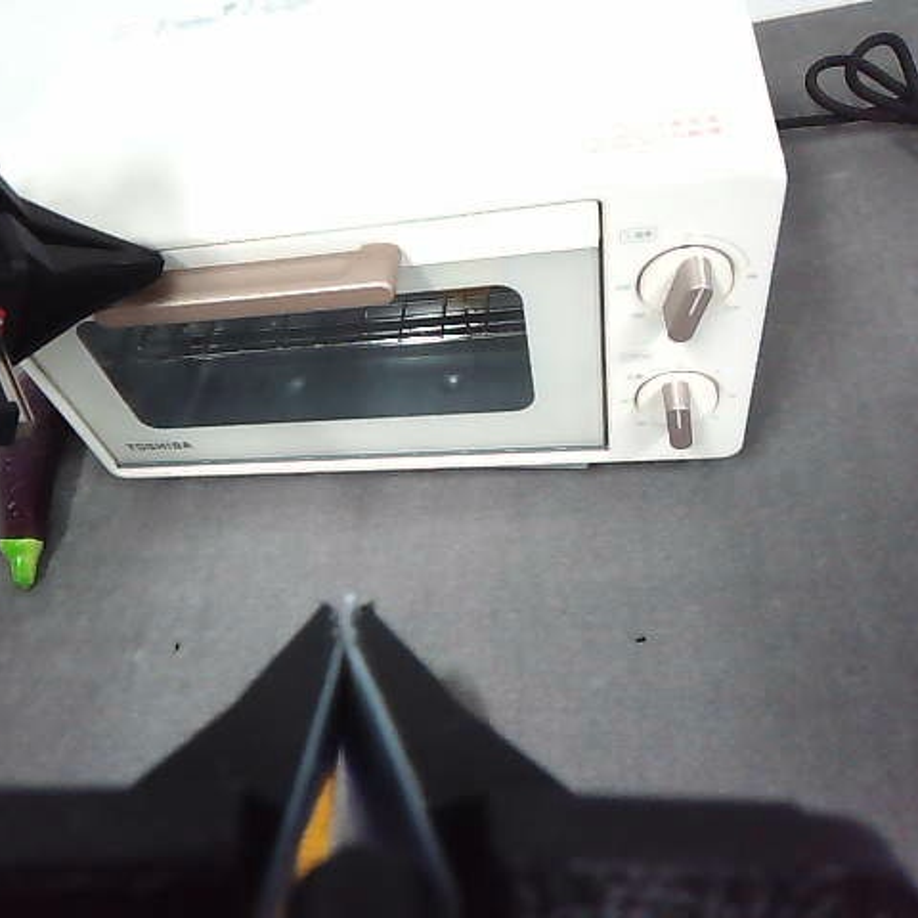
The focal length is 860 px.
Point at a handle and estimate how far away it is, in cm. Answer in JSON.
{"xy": [343, 278], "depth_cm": 34.6}
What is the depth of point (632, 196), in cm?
32.3
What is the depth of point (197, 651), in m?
0.479
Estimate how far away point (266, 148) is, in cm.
39.2
